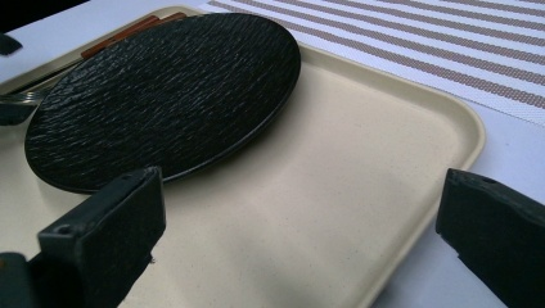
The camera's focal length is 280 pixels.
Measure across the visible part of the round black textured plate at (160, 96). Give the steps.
Physical span ≈ 20.4 cm
Edges: (28, 163), (296, 44)
Span in the image = sqrt((296 - 28)^2 + (163 - 44)^2) = 293 px
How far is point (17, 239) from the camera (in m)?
0.17
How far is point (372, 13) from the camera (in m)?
0.27
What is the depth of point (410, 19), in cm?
25.6
